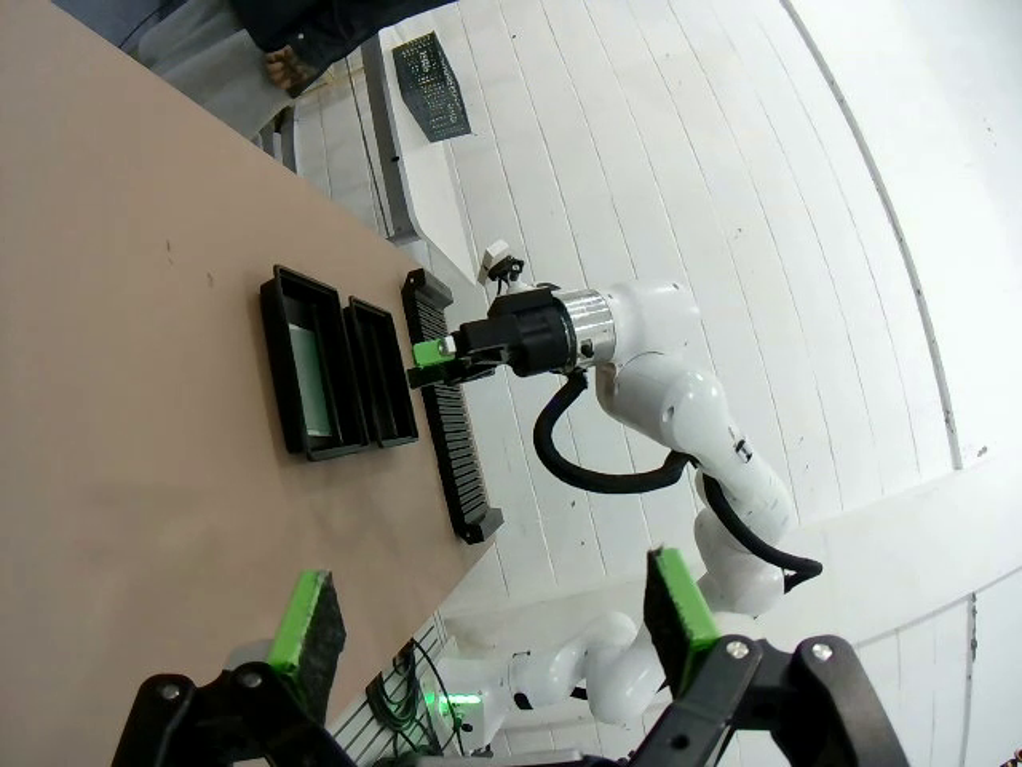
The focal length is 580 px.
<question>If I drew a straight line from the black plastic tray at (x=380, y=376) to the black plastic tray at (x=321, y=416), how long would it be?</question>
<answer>176 mm</answer>
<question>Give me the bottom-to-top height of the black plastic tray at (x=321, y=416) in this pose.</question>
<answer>28 mm</answer>
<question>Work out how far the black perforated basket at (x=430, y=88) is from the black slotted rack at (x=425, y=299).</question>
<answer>736 mm</answer>
